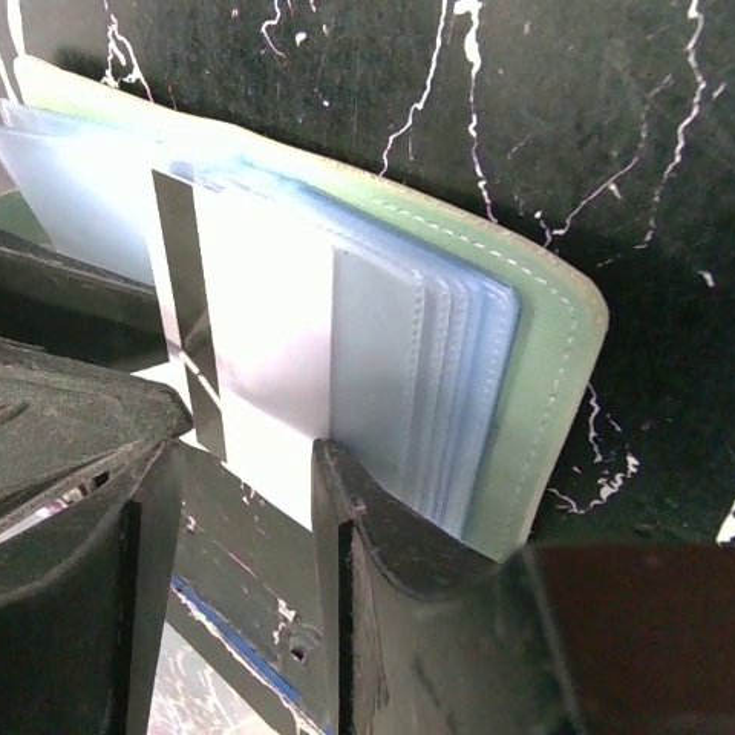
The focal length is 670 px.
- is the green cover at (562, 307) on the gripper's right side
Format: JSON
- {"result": true}
